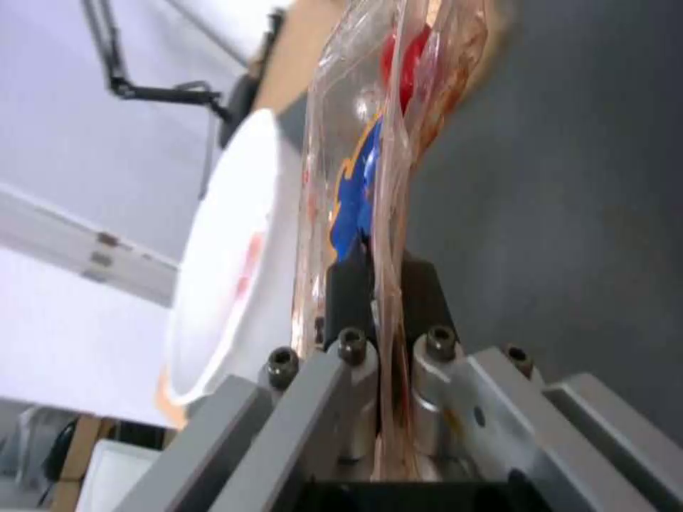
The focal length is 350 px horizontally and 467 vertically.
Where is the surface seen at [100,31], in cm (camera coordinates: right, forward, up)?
(-48.6, 68.5, 33.6)

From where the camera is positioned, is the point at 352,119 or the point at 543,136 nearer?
the point at 352,119

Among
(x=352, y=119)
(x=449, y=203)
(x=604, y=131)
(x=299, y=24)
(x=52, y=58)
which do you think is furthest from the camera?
(x=52, y=58)

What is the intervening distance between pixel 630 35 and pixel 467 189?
0.109 m

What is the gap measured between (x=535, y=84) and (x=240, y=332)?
0.805 ft

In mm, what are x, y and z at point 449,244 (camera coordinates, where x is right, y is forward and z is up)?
(78, 252, 6)

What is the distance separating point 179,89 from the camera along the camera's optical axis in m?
0.776

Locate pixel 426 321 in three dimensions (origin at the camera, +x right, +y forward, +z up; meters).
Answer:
(0.026, 0.105, -0.015)

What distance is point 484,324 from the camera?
0.707ft

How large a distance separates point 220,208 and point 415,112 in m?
0.365

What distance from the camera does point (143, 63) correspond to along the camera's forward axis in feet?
2.926

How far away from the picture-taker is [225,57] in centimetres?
90.9

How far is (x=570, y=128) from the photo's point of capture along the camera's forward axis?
20.6cm

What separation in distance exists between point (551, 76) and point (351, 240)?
180 millimetres

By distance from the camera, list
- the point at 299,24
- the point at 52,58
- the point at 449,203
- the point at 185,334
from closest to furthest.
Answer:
the point at 449,203 < the point at 185,334 < the point at 299,24 < the point at 52,58

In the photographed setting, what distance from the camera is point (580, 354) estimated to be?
173 millimetres

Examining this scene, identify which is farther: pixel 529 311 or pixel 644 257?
pixel 529 311

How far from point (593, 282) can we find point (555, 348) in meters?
0.032

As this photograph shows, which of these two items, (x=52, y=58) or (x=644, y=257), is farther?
(x=52, y=58)

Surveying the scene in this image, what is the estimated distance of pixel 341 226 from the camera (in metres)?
0.142

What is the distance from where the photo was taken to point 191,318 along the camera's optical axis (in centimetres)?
40.7

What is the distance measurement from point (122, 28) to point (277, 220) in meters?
0.843

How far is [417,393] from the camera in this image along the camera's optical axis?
3.72 inches
